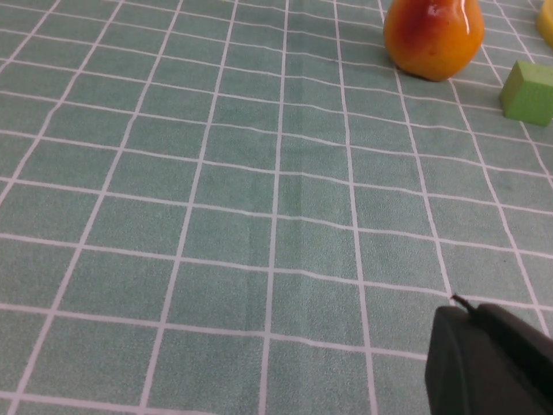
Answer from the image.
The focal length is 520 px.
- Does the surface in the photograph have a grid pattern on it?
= Yes, the surface is marked with a grid of pale lines.
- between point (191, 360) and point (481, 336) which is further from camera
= point (191, 360)
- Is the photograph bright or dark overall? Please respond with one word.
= Bright
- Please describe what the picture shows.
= The picture shows a grey-green cloth with a grid of pale lines, on which a rounded orange-red object, a green block and part of a yellow object lie near the top right, with a dark gripper part visible at the lower right.
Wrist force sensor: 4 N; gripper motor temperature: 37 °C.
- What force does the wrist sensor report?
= It reports 4 N.
